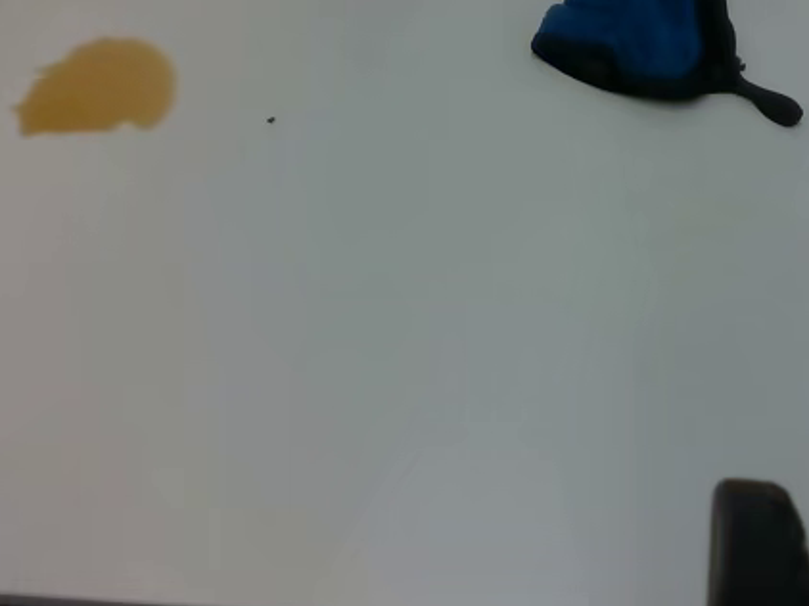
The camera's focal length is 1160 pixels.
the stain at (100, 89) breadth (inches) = 3.0
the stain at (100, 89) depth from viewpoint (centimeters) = 61.0
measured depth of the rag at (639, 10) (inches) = 23.6
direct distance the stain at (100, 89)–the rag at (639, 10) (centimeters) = 28.2
